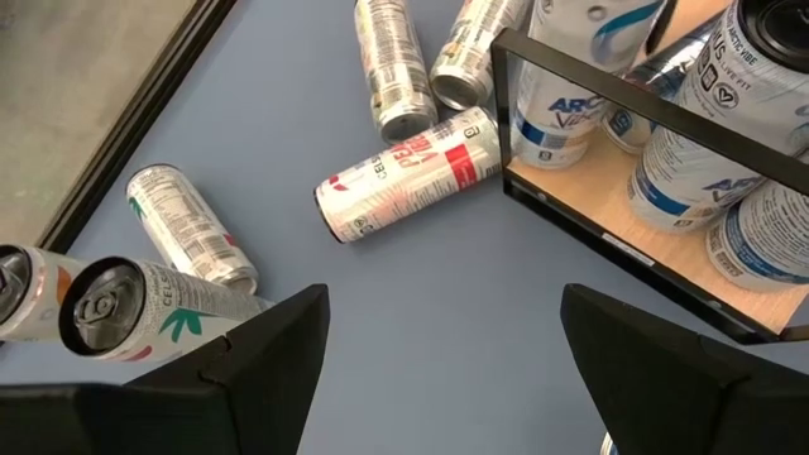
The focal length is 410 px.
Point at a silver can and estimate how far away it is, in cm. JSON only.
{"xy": [402, 106], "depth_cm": 34.4}
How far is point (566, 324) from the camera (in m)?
0.104
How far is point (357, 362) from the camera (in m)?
0.336
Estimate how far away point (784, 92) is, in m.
0.143
